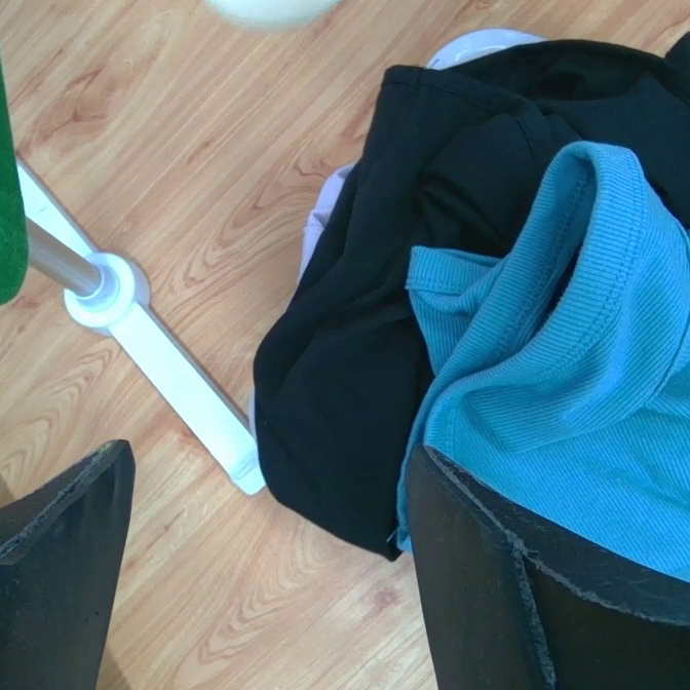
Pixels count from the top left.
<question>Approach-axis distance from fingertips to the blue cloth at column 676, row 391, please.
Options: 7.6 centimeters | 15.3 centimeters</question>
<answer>7.6 centimeters</answer>
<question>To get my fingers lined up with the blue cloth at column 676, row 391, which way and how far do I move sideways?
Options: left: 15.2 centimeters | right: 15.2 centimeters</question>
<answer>right: 15.2 centimeters</answer>
